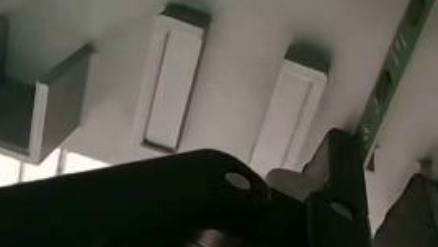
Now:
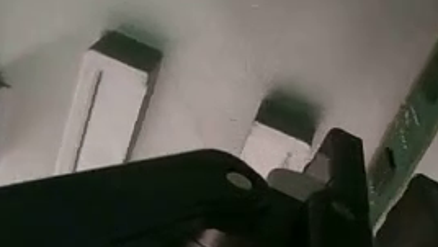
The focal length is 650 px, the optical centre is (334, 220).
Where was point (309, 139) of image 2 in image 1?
[326, 72]
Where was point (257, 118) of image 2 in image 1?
[285, 58]
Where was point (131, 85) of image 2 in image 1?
[191, 40]
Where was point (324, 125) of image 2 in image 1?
[336, 61]
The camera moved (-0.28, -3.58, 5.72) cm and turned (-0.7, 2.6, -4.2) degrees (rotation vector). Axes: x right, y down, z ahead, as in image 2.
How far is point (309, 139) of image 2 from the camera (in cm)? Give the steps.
In image 1: (326, 72)
Lens distortion: small
With the camera's turn undone = (326, 72) rotated by (0.7, -2.6, 4.2) degrees = (308, 62)
Shift in y = 62 - 139 = -77 px
Pixels from centre = 62 - 220 = -158 px
Depth = (focal length · move down - pixels from centre · move ahead) / shift = (650 · (-3.58) - (-158) · 5.72) / (-77) = (-2327 - (-903.76)) / (-77) = -1423.24 / (-77) = 18.5 cm
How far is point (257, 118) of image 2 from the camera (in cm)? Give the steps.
In image 1: (285, 58)
Lens distortion: small
With the camera's turn undone = (285, 58) rotated by (0.7, -2.6, 4.2) degrees = (267, 45)
Shift in y = 45 - 118 = -73 px
Pixels from centre = 45 - 220 = -175 px
Depth = (focal length · move down - pixels from centre · move ahead) / shift = (650 · (-3.58) - (-175) · 5.72) / (-73) = (-2327 - (-1001)) / (-73) = -1326 / (-73) = 18.2 cm
